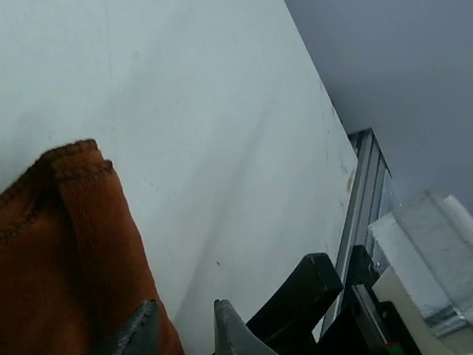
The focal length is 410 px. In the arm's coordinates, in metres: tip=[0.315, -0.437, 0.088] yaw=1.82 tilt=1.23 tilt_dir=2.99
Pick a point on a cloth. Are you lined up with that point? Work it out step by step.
Cloth: pixel (45, 273)
Going straight down, the gripper lands at: (99, 306)
Gap right in the image ≈ -0.025 m
Gap up in the image ≈ 0.012 m
Image right, in the arm's axes = (cos(yaw), sin(yaw)) = (cos(1.82), sin(1.82)) = (-0.247, 0.969)
Image up, in the arm's axes = (-sin(yaw), cos(yaw)) = (-0.969, -0.247)
Move = gap right × image right + gap up × image up = -0.025 × (-0.247, 0.969) + 0.012 × (-0.969, -0.247) = (-0.005, -0.027) m
Goal = tip + move = (0.315, -0.437) + (-0.005, -0.027) = (0.310, -0.464) m
Distance to move = √((-0.005)² + (-0.027)²) = 0.027 m
Lined up (within 0.02 m)? 0.027 ≥ 0.02, so no
